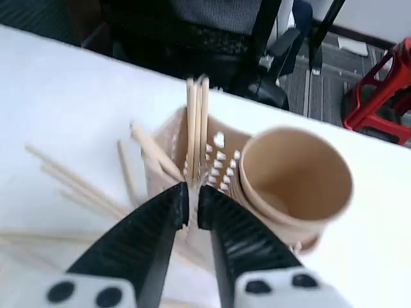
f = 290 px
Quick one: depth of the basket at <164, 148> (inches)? About 9.6 in.
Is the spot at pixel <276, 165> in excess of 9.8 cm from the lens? Yep.
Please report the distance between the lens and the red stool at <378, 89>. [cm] About 118.2 cm.
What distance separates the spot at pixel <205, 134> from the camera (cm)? About 24.9 cm.
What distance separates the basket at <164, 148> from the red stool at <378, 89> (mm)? About 1219 mm.
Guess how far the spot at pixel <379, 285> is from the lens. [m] About 0.340 m.
